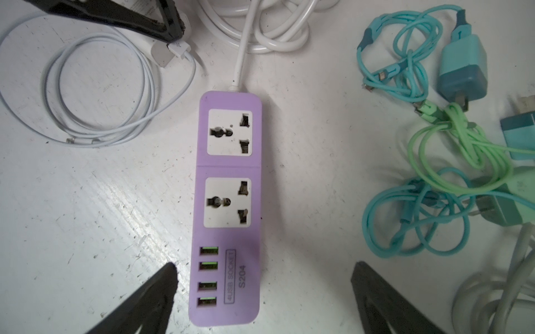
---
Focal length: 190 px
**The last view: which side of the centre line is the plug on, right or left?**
Right.

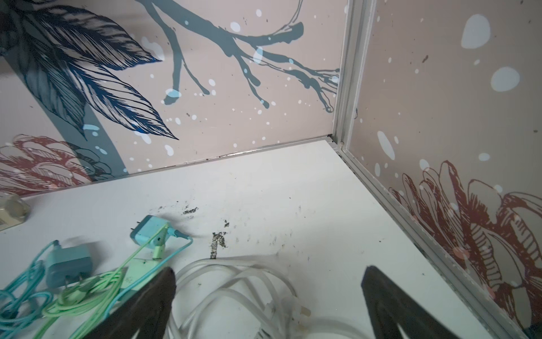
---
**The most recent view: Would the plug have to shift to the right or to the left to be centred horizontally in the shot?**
Right.

